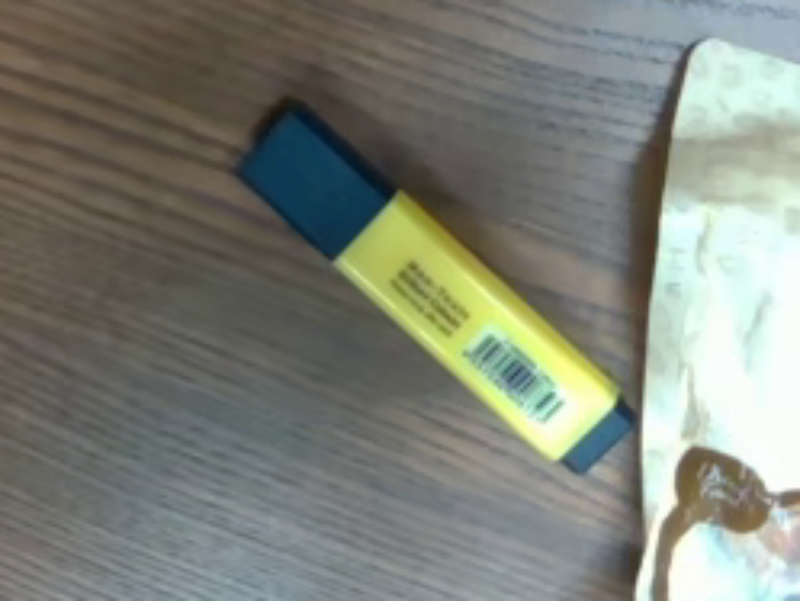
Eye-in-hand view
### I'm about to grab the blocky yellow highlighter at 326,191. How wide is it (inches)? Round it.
I'd say 1 in.

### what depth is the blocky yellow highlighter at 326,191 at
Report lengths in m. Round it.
The camera is 0.25 m from the blocky yellow highlighter at 326,191.

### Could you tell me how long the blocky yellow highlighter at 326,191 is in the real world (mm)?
Roughly 115 mm at its longest.

